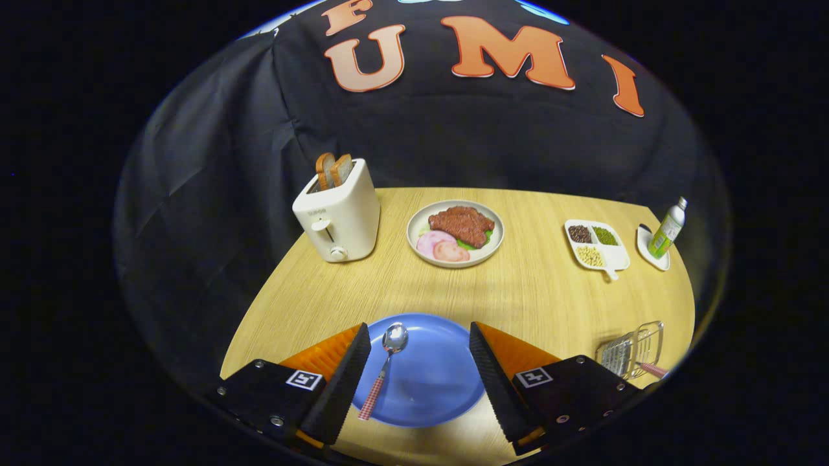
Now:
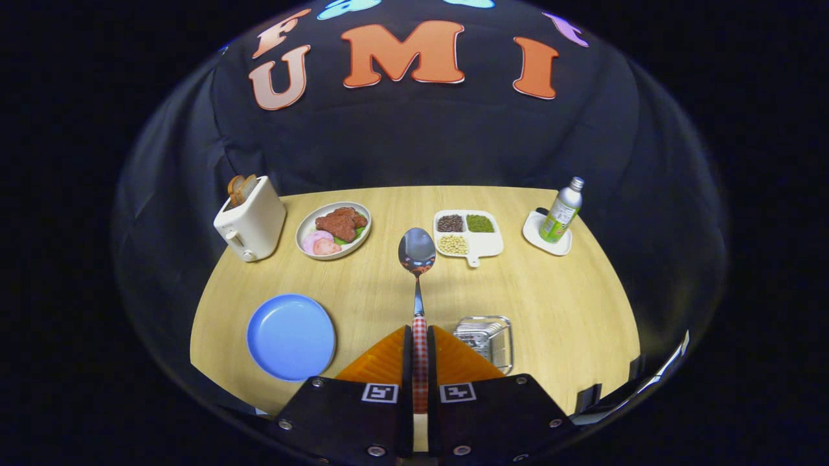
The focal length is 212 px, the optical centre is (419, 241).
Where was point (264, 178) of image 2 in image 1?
[361, 161]
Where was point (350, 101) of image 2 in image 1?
[454, 92]
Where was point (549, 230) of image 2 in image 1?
[659, 246]
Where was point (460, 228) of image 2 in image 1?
[590, 239]
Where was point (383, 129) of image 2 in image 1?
[496, 126]
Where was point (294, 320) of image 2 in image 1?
[415, 347]
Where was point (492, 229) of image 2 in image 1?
[616, 242]
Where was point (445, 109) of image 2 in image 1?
[559, 114]
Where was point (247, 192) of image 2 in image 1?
[343, 173]
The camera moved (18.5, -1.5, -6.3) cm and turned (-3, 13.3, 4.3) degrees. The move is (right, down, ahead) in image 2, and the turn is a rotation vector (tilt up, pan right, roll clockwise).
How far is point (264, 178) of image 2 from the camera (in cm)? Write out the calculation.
In image 1: (361, 161)
Lens distortion: too large to triangulate
Estimated depth ≈ 44.3 cm
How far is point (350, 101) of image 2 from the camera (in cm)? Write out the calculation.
In image 1: (454, 92)
Lens distortion: too large to triangulate
Estimated depth ≈ 48.2 cm
